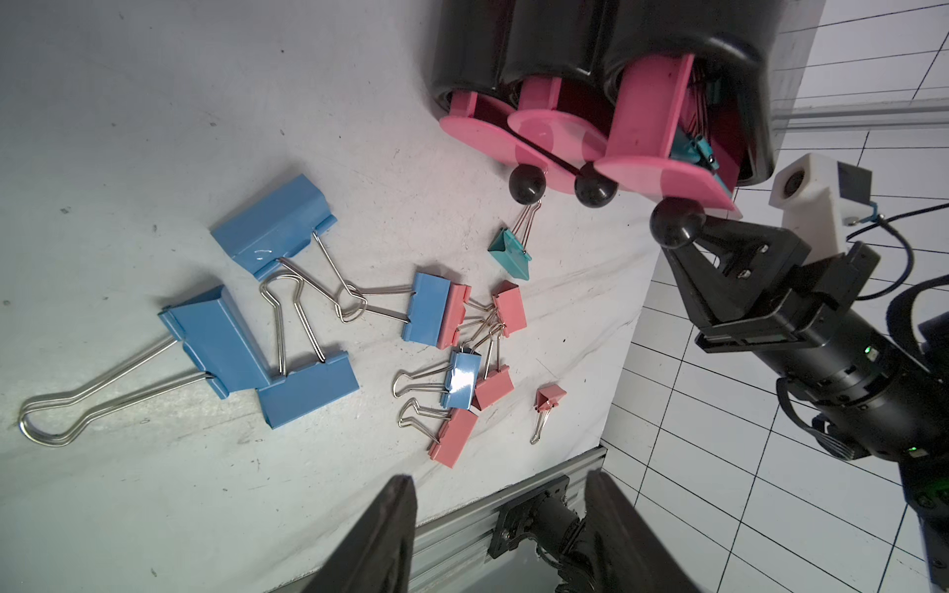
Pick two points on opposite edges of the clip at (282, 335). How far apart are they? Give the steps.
Physical span ≈ 7.5 cm
Endpoints: (260, 286), (316, 408)
Span in the image = sqrt((316 - 260)^2 + (408 - 286)^2) = 134 px
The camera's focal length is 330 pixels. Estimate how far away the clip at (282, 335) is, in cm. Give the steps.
Depth = focal length * physical span / span in the image = 330 * 7.5 / 134 = 18.5 cm
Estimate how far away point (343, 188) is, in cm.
19.9
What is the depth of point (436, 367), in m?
0.297
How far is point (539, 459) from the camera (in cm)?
51.4
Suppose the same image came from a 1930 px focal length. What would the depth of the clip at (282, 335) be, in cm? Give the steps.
Depth = focal length * physical span / span in the image = 1930 * 7.5 / 134 = 108.0 cm
